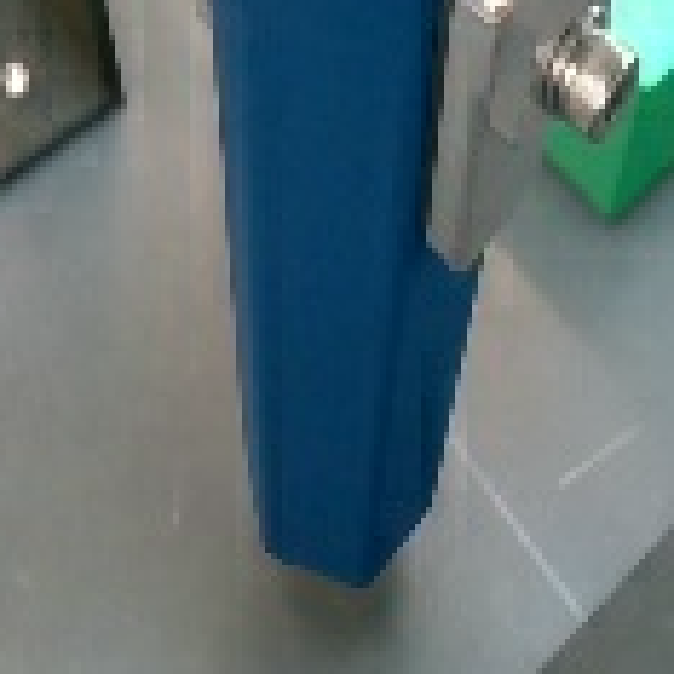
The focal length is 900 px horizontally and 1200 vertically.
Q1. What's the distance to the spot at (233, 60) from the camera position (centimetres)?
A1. 12.5 centimetres

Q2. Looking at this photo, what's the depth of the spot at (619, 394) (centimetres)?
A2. 28.0 centimetres

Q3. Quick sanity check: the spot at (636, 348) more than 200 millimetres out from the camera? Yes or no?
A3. yes

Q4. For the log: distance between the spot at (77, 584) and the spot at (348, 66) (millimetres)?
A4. 174 millimetres

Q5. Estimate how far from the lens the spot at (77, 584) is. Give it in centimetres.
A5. 25.4 centimetres

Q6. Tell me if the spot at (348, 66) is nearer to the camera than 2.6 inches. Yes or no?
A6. no

